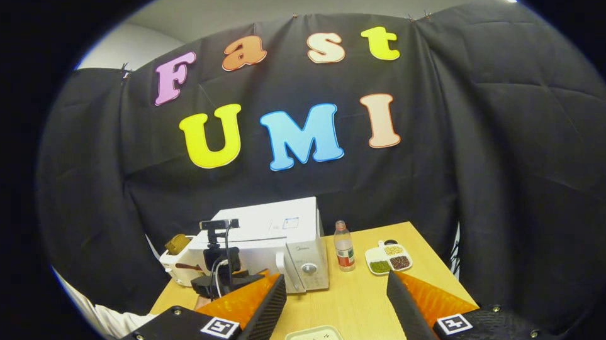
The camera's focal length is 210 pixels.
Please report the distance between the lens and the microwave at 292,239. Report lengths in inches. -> 19.2in
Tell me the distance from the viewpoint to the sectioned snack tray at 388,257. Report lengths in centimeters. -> 59.7cm
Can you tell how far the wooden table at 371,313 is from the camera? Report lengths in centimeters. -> 39.2cm
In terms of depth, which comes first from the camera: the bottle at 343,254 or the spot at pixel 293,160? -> The bottle at 343,254
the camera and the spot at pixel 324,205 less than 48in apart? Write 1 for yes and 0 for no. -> 1
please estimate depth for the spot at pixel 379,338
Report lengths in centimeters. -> 29.9cm
